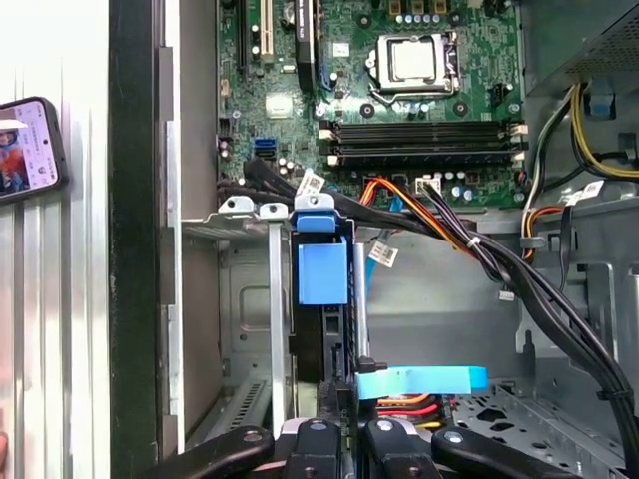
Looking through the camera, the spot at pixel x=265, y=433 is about 4 in away.
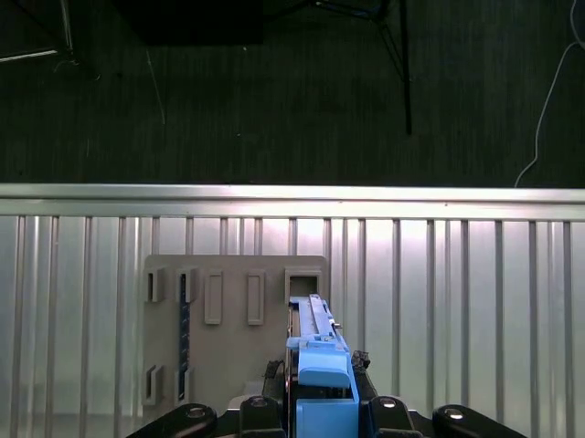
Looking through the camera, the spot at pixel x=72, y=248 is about 16 in away.
